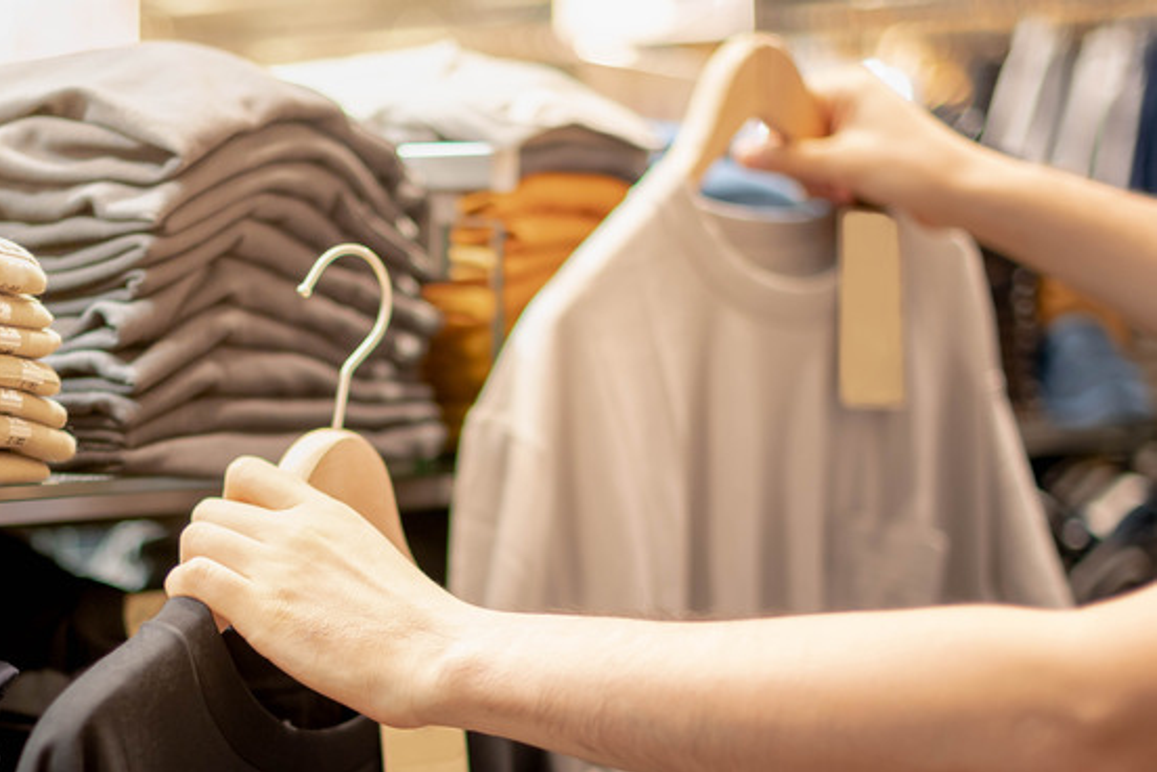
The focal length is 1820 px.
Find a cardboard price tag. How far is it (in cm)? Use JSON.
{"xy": [870, 311], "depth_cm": 102.3}
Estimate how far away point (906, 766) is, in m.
0.65
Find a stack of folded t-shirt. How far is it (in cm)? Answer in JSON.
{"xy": [141, 231], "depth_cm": 85.2}
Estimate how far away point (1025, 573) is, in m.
1.06
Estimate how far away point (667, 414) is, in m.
0.97
